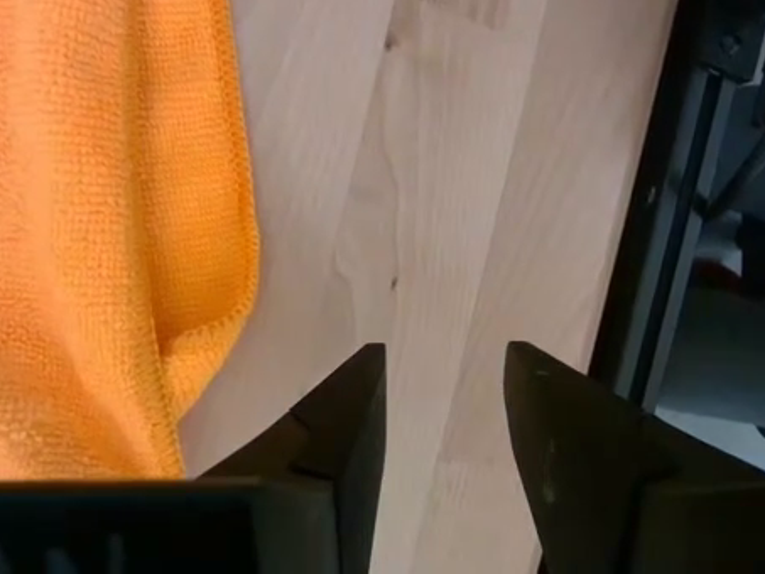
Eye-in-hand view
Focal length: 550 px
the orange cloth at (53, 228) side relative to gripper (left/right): left
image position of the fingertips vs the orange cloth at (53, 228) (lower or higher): lower
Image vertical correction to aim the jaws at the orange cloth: up
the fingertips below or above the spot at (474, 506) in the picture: above
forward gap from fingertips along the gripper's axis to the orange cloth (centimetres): 2.8
